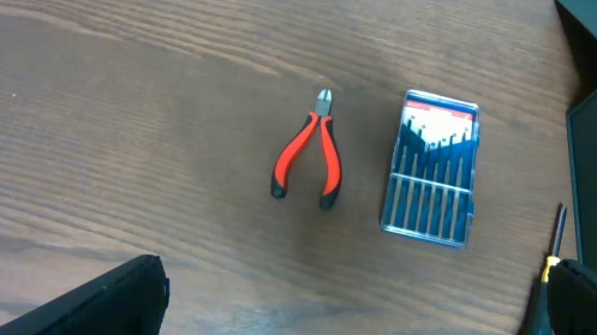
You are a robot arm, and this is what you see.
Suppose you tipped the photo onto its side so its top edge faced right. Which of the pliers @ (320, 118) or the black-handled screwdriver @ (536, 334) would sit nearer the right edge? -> the pliers
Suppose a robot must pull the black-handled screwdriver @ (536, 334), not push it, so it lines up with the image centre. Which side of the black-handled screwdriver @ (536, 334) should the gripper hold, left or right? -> left
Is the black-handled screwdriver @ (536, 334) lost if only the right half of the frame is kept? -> no
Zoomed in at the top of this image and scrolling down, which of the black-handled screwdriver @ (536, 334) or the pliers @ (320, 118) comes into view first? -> the pliers
